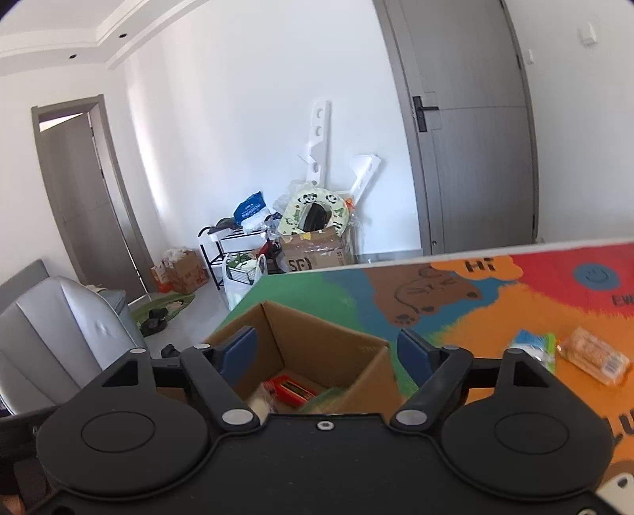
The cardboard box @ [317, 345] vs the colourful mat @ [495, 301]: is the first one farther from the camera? Nope
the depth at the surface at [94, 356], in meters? About 0.618m
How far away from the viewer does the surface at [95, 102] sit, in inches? About 68.8in
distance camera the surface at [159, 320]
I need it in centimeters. About 193.1cm
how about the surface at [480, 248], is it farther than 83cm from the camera Yep
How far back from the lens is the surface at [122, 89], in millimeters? About 1879mm
